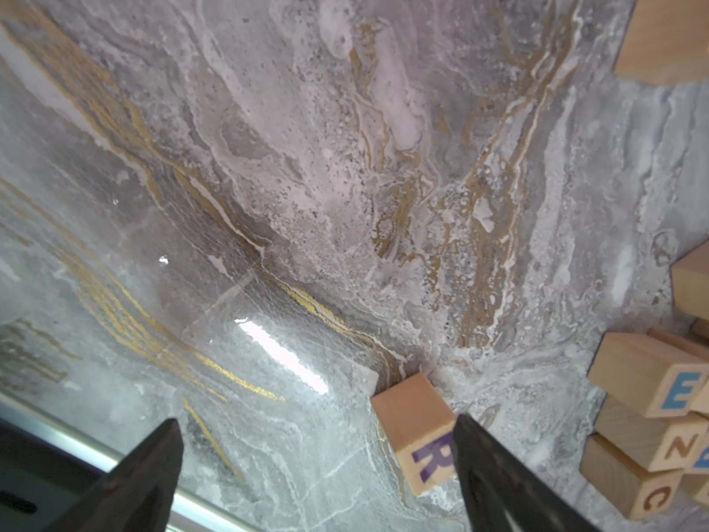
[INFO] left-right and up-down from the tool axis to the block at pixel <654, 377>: Right: 0.165 m; down: 0.026 m.
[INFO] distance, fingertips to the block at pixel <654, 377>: 0.173 m.
